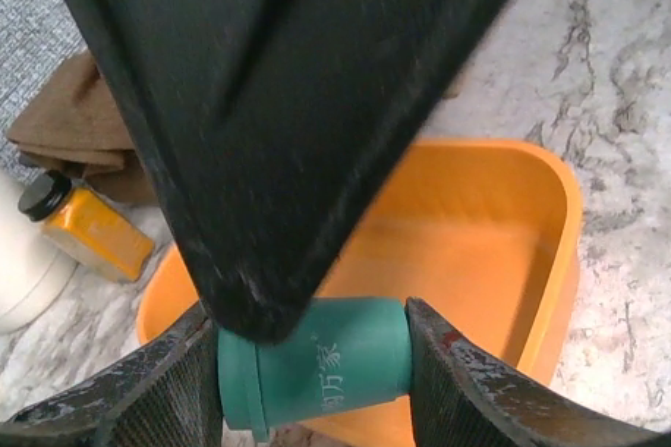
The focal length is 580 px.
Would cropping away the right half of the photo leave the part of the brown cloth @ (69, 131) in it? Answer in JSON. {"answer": "yes"}
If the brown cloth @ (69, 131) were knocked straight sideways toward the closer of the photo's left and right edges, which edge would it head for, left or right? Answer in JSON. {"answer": "left"}
